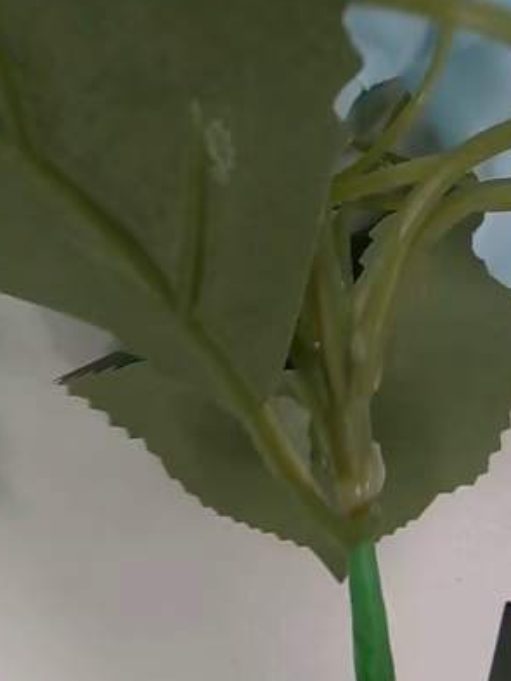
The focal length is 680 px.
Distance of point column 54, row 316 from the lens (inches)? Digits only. 5.3
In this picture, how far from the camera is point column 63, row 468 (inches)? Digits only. 6.6
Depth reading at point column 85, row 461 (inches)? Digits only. 6.5
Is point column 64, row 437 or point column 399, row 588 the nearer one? point column 64, row 437
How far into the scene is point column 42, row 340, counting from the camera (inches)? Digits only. 5.5
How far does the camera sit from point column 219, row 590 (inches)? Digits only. 7.7
